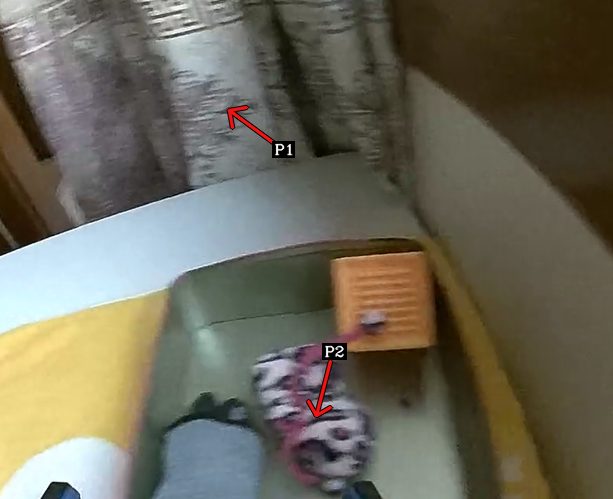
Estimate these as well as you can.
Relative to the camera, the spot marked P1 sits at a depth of 448 mm.
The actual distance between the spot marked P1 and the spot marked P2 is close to 316 mm.
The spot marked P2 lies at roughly 238 mm from the camera.
